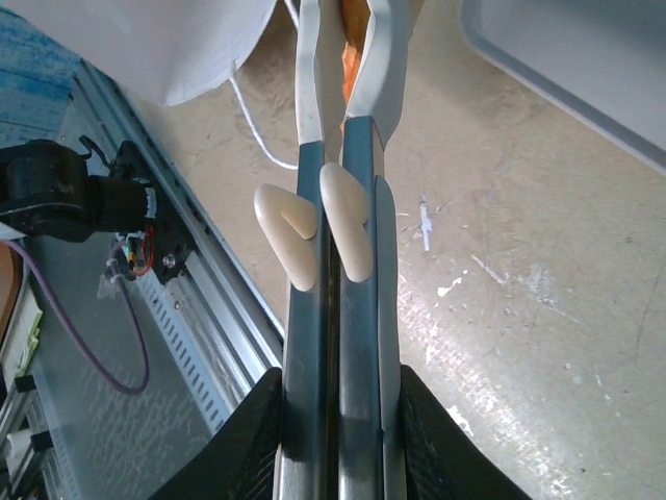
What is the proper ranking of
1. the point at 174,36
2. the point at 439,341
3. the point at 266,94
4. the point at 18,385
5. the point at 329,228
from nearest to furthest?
the point at 329,228, the point at 439,341, the point at 174,36, the point at 266,94, the point at 18,385

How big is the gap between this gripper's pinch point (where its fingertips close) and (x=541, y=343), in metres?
0.182

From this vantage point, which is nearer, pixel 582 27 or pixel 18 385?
pixel 582 27

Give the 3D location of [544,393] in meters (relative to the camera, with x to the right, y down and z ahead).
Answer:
(0.121, 0.083, 0.231)

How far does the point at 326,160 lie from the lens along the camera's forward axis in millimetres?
104

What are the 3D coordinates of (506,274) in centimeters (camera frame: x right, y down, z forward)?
(10.4, 1.6, 24.5)

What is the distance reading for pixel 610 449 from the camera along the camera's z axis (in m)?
0.211

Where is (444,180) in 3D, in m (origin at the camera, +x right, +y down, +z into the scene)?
(0.074, -0.044, 0.269)

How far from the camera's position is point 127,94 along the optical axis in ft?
1.754

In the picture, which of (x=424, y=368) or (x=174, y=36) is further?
(x=174, y=36)

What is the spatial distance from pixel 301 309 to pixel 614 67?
0.741ft

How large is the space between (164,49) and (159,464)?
436mm

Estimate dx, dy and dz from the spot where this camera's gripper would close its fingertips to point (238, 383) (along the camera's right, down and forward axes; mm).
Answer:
(-92, 97, 293)

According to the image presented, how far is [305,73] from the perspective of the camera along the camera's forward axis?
0.377 ft

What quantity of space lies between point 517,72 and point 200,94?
22.1 centimetres

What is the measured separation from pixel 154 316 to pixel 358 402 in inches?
18.07

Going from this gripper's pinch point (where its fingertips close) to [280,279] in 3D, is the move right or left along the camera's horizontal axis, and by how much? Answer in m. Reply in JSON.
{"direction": "left", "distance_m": 0.048}

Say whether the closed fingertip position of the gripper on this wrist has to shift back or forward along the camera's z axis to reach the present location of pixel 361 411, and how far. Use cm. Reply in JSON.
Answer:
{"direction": "back", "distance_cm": 1.9}

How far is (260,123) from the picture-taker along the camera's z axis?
0.377m

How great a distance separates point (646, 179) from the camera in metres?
0.205

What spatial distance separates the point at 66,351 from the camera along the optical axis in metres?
0.631

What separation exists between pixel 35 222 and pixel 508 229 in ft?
1.310

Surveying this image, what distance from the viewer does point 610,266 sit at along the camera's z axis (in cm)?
21.3

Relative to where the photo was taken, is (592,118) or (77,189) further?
(77,189)

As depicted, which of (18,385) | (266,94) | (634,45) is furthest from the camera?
(18,385)

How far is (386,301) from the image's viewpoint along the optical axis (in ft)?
0.280

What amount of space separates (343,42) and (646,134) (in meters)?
0.171
